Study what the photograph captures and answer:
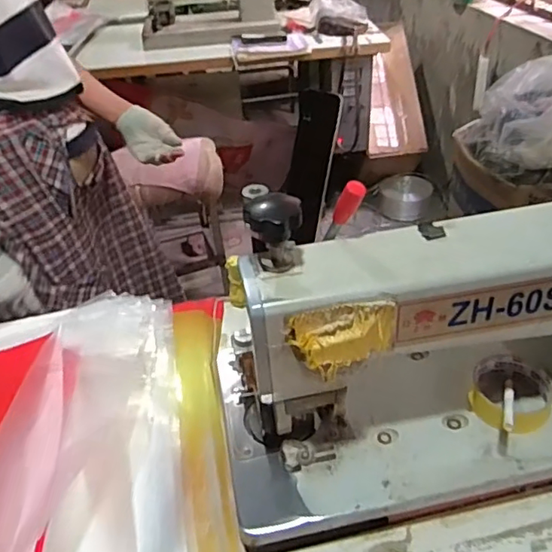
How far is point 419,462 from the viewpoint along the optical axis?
1.783ft

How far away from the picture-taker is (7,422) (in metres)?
0.520

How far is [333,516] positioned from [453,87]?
2116 mm

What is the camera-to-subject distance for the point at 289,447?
1.828 ft

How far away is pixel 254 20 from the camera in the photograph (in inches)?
79.88

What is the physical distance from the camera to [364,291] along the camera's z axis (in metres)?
0.444

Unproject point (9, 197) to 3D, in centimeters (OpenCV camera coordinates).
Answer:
(-41.1, -12.2, 86.0)

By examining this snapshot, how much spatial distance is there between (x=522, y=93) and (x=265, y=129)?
3.663 feet

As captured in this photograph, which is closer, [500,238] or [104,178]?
[500,238]

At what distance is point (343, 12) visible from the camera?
2045 mm

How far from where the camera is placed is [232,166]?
2355mm

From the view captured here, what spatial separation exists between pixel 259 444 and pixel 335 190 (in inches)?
79.28

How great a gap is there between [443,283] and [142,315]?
442 millimetres

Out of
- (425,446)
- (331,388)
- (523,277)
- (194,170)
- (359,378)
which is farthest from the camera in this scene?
(194,170)

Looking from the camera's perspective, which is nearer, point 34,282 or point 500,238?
point 500,238

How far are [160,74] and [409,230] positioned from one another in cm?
179.2

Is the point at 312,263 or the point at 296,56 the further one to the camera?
the point at 296,56

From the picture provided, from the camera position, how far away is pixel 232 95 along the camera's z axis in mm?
2160

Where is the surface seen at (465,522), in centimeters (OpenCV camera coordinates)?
(18.6, 24.0, 54.7)

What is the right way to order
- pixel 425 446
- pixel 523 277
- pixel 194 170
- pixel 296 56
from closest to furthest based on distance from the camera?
1. pixel 523 277
2. pixel 425 446
3. pixel 194 170
4. pixel 296 56

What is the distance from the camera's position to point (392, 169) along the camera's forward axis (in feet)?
7.835

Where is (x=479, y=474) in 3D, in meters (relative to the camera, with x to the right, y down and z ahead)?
(0.195, 0.189, 0.533)

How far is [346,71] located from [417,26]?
680 mm
